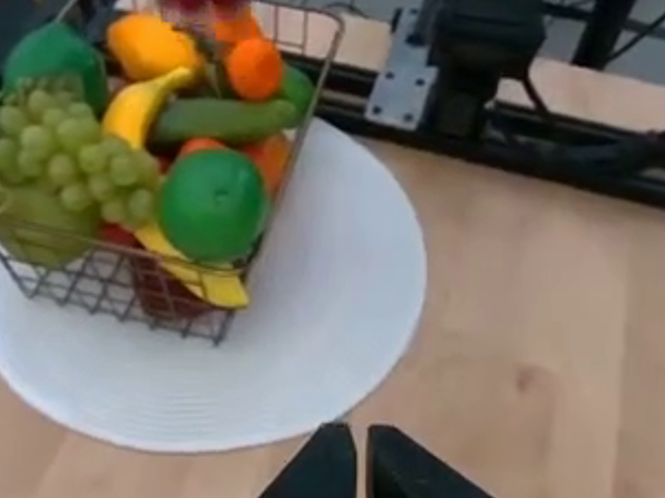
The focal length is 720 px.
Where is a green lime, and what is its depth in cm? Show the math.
Pixel: (214, 190)
Edges: (213, 150), (213, 261)
Size in the image = 261 − 150 = 111 px
Actual size ≈ 6.3 cm
Depth = focal length × actual size / size in the image = 720 × 6.3 / 111 = 40.9 cm
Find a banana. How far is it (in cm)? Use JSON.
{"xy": [133, 111], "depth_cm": 50.6}
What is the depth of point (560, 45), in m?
1.84
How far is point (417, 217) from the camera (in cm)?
62.5
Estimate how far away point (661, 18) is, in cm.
220.5
